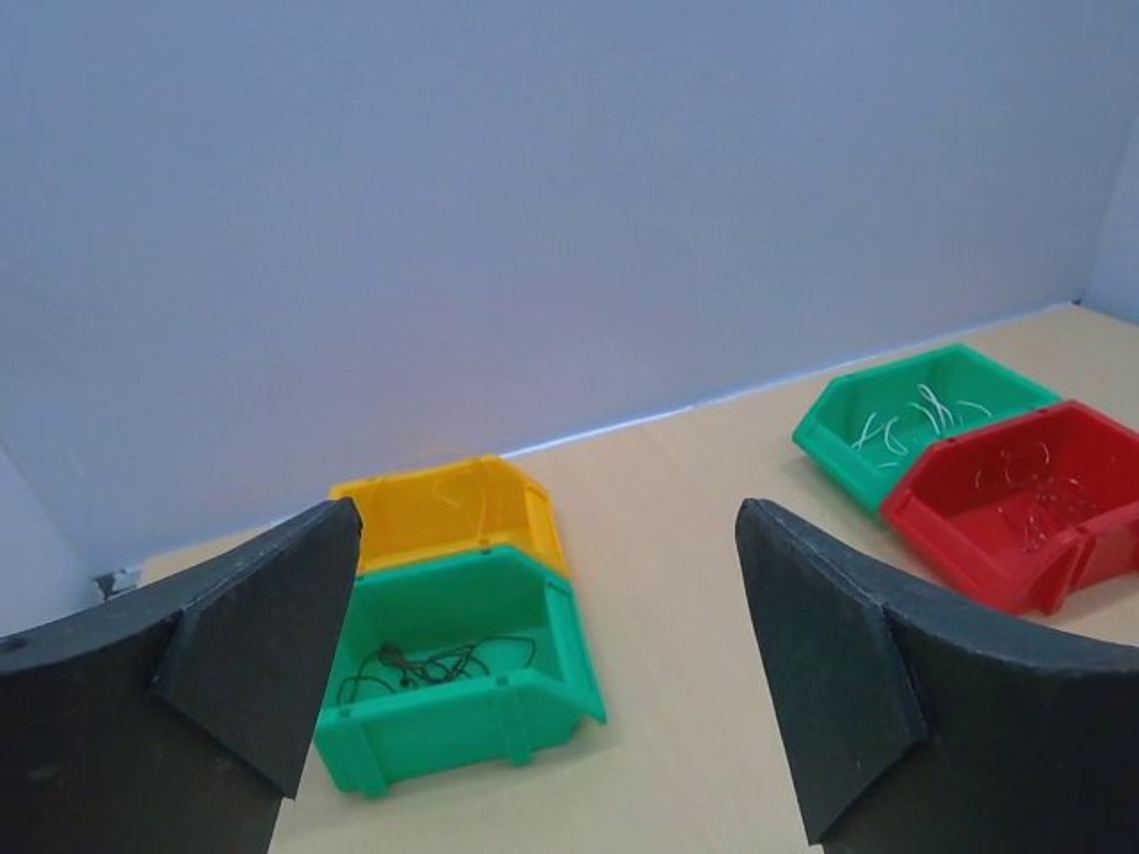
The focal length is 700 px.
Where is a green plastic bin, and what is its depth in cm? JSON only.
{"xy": [388, 725], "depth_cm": 38.7}
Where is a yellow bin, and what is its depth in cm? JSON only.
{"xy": [468, 506], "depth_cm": 59.6}
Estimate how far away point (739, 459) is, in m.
0.67
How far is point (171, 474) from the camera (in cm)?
63.2
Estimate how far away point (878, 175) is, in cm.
71.1
